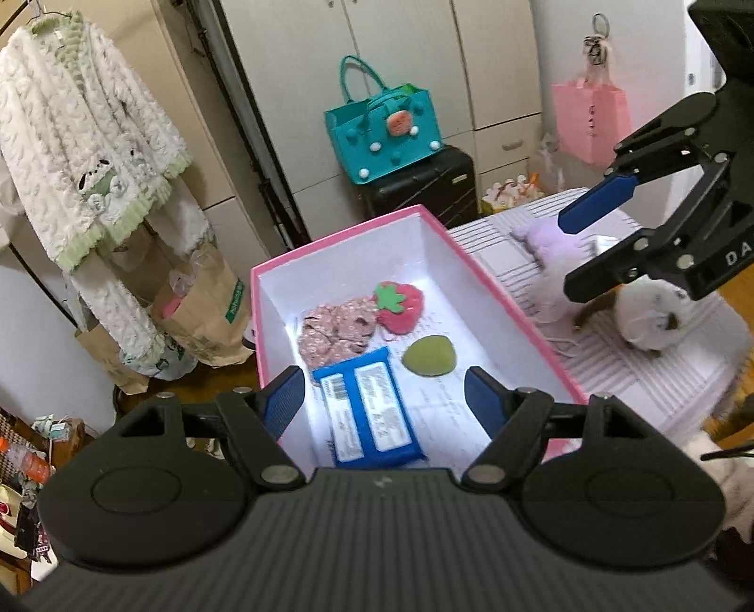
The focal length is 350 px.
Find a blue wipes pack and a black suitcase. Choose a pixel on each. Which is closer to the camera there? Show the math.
Blue wipes pack: at (370, 426), depth ≈ 30.9 cm
Black suitcase: at (441, 181), depth ≈ 98.2 cm
Depths: 30.9 < 98.2
Closer to the camera: blue wipes pack
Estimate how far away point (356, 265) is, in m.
0.408
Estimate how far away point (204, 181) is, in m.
1.056
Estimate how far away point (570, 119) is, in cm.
95.9
